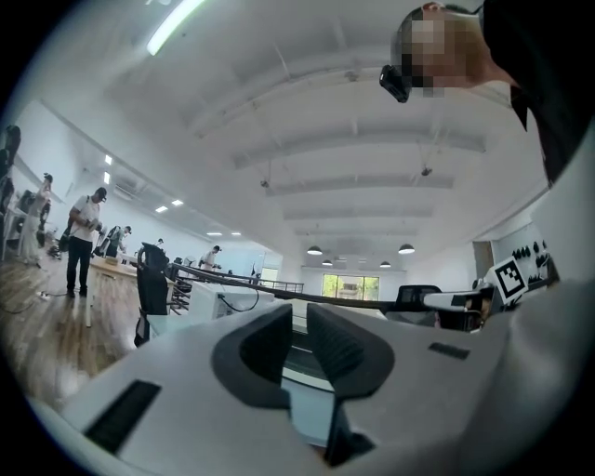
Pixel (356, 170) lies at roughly 305 cm from the camera.
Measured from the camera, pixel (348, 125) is 201 cm away.
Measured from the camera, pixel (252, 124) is 209 cm away.
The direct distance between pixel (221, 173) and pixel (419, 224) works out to 646 cm.
